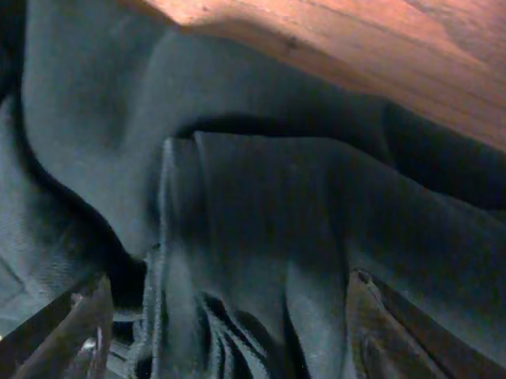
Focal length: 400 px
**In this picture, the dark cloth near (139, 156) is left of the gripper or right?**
Left.

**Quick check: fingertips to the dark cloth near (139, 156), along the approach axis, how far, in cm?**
3.6cm.

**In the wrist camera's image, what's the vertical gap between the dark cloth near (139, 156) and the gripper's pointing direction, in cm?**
2.2cm up.

